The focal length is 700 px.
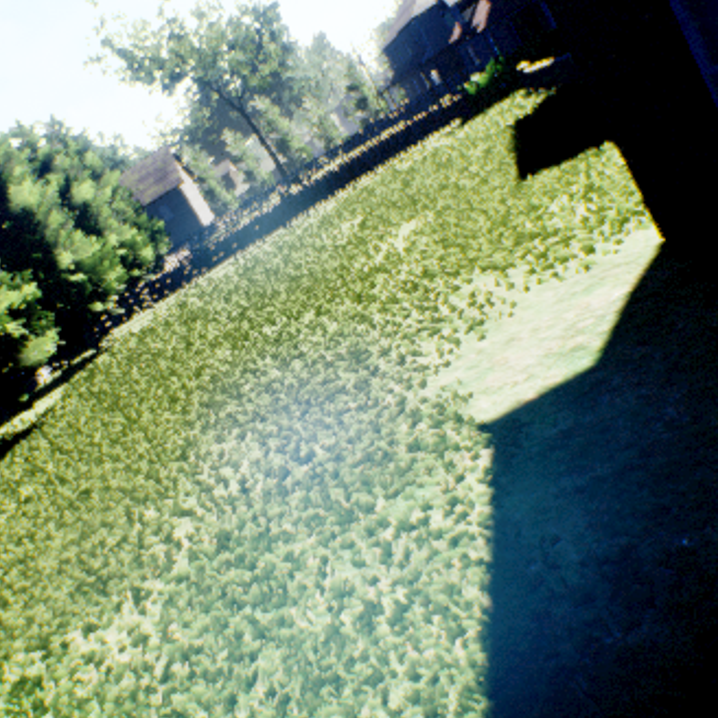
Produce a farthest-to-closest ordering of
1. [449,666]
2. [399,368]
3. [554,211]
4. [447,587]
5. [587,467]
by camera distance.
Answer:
[554,211] → [399,368] → [587,467] → [447,587] → [449,666]

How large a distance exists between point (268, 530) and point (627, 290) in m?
4.20

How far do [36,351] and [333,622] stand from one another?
1811 cm

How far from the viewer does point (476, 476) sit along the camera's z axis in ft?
18.5

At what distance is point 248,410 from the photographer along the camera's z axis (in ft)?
33.1

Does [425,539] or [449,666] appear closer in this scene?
[449,666]

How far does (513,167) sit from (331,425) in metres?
9.50

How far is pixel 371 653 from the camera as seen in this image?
4.42 meters

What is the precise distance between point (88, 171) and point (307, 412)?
4102cm

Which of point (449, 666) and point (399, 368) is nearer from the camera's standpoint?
point (449, 666)

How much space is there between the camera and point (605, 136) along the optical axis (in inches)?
524

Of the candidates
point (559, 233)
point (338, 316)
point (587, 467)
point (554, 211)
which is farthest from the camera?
point (338, 316)

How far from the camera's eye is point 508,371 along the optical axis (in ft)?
22.9

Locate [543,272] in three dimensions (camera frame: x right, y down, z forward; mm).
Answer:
(2195, -1065, 8734)

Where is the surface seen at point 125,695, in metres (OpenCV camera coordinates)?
(-1.77, 2.53, 5.26)

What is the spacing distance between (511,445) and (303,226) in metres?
24.3

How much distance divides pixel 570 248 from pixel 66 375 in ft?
79.5

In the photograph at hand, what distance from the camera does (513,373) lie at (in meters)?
6.89

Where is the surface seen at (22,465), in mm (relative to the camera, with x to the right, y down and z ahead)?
(-7770, 2447, 15547)

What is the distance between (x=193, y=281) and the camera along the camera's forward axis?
3470 centimetres

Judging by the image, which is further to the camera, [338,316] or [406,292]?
[338,316]

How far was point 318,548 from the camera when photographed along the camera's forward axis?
226 inches

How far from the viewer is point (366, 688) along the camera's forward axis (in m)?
4.20
